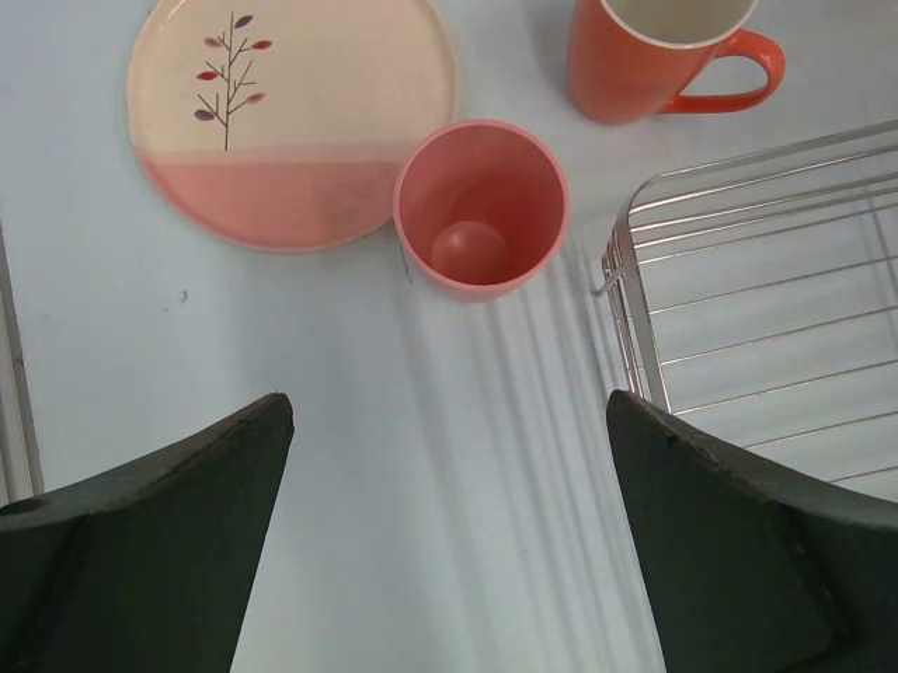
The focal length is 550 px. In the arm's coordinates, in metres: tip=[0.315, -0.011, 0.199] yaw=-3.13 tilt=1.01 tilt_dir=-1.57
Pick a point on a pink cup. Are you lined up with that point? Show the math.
Pink cup: at (481, 199)
Spot straight below the gripper: (450, 408)
Offset right in the image: about 0.019 m
Offset up in the image: about 0.119 m
Image right, in the arm's axes = (cos(yaw), sin(yaw)) = (cos(-3.13), sin(-3.13)) = (-1.000, -0.012)
Image up, in the arm's axes = (-sin(yaw), cos(yaw)) = (0.012, -1.000)
Move = offset right * image right + offset up * image up = 0.019 * (-1.000, -0.012) + 0.119 * (0.012, -1.000) = (-0.018, -0.119) m
Goal = tip + move = (0.315, -0.011) + (-0.018, -0.119) = (0.297, -0.130) m
Distance to move = sqrt((-0.018)^2 + (-0.119)^2) = 0.120 m
Lined up (within 0.02 m)? 0.120 >= 0.02, so no
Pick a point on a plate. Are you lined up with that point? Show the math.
Plate: at (278, 112)
Spot straight below the gripper: (450, 408)
Offset right in the image: about -0.107 m
Offset up in the image: about 0.188 m
Image right, in the arm's axes = (cos(yaw), sin(yaw)) = (cos(-3.13), sin(-3.13)) = (-1.000, -0.012)
Image up, in the arm's axes = (-sin(yaw), cos(yaw)) = (0.012, -1.000)
Move = offset right * image right + offset up * image up = -0.107 * (-1.000, -0.012) + 0.188 * (0.012, -1.000) = (0.109, -0.187) m
Goal = tip + move = (0.315, -0.011) + (0.109, -0.187) = (0.424, -0.198) m
Distance to move = sqrt(0.109^2 + (-0.187)^2) = 0.216 m
Lined up (within 0.02 m)? 0.216 >= 0.02, so no
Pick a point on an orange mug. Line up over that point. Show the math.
Orange mug: at (637, 52)
Spot straight below the gripper: (450, 408)
Offset right in the image: about 0.094 m
Offset up in the image: about 0.171 m
Image right, in the arm's axes = (cos(yaw), sin(yaw)) = (cos(-3.13), sin(-3.13)) = (-1.000, -0.012)
Image up, in the arm's axes = (-sin(yaw), cos(yaw)) = (0.012, -1.000)
Move = offset right * image right + offset up * image up = 0.094 * (-1.000, -0.012) + 0.171 * (0.012, -1.000) = (-0.092, -0.172) m
Goal = tip + move = (0.315, -0.011) + (-0.092, -0.172) = (0.223, -0.183) m
Distance to move = sqrt((-0.092)^2 + (-0.172)^2) = 0.195 m
Lined up before moving (within 0.02 m)? 0.195 >= 0.02, so no
